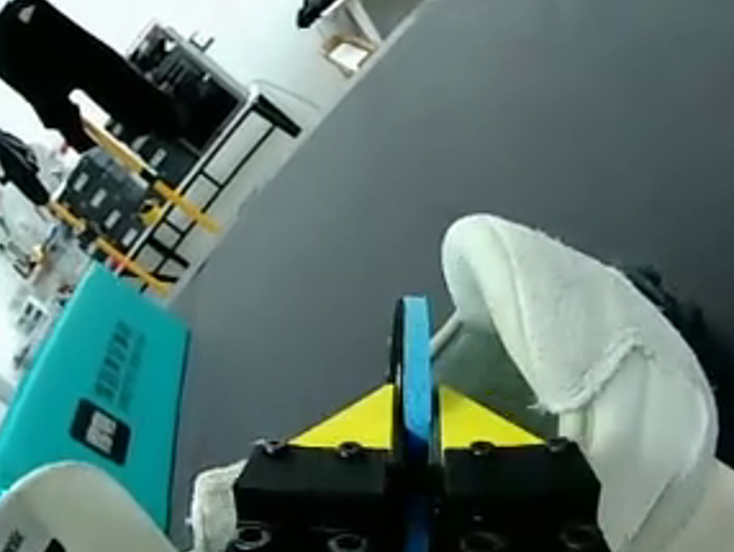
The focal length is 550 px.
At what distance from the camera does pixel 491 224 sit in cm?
10.5

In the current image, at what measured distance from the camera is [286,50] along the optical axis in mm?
2872

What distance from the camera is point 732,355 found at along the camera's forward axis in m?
0.16

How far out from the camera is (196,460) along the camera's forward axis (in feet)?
1.47

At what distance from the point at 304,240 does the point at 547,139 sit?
0.30m

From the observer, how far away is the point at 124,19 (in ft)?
8.60

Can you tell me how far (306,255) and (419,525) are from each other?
1.437ft

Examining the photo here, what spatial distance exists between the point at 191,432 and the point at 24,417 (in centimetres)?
16.5

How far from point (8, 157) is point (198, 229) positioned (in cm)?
131.3

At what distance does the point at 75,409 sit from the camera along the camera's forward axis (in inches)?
17.23

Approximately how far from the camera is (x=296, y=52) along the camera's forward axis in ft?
9.47

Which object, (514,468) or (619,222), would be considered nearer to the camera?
(514,468)

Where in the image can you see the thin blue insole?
[411,373]

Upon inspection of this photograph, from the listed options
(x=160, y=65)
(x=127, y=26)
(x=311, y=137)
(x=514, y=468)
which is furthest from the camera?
(x=127, y=26)

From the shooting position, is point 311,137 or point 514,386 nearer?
point 514,386

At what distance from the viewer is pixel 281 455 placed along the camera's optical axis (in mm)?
89

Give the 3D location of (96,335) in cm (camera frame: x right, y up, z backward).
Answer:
(-29.8, -7.5, -54.5)

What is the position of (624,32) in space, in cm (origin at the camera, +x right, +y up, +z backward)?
(17.8, 16.4, -31.6)
